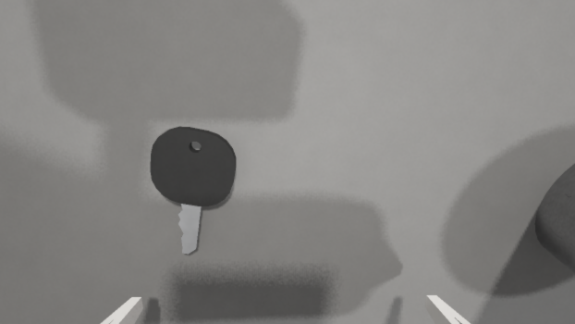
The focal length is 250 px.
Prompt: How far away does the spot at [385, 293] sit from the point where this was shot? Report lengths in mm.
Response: 116 mm

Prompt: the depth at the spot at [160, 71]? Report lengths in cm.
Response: 7.6 cm

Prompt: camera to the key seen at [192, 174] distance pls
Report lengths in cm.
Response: 8.5 cm

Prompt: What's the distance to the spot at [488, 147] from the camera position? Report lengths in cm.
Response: 9.1 cm

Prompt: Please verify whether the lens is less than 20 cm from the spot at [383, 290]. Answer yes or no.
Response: yes

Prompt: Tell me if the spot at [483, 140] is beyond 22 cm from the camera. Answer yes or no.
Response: no

